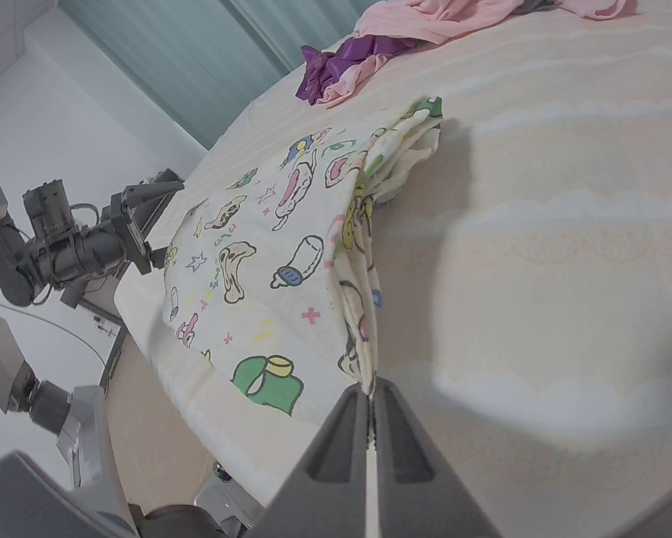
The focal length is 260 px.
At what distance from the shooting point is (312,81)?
38.9cm

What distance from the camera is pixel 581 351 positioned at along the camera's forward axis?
6.2 centimetres

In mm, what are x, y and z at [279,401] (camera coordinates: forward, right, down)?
(119, -28, 65)

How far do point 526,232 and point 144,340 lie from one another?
493 mm

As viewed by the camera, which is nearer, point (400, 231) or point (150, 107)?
point (400, 231)

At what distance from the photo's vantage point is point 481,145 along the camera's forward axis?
0.131m

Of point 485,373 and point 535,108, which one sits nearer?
point 485,373

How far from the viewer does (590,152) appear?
8.3cm

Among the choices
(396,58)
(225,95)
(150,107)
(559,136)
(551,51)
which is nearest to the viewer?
(559,136)

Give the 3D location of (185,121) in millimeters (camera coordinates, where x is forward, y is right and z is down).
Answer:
(2132, -1542, -1427)

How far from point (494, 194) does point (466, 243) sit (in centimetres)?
3.2

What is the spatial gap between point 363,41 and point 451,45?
15.6 cm

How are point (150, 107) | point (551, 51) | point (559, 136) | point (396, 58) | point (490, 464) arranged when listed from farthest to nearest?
point (150, 107) > point (396, 58) > point (551, 51) > point (559, 136) > point (490, 464)

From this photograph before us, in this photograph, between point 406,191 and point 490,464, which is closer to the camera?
point 490,464

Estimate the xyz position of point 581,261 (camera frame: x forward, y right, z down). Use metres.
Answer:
(0.072, 0.094, -0.001)

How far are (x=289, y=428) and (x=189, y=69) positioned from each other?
2.483 metres

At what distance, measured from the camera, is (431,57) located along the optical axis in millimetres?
248

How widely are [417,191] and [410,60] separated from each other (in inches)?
11.30

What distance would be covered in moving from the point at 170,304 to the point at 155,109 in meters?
2.937

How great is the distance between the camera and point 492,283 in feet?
0.308

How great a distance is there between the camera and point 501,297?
3.49 inches

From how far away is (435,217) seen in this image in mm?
128

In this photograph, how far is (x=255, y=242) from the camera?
168 millimetres
